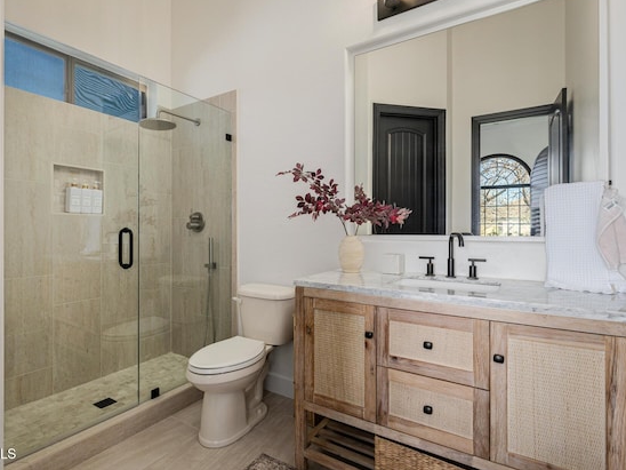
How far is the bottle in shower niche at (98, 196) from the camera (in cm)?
227.5
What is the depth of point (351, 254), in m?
1.753
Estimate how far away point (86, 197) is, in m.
2.252
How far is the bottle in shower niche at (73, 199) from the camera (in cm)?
221.3
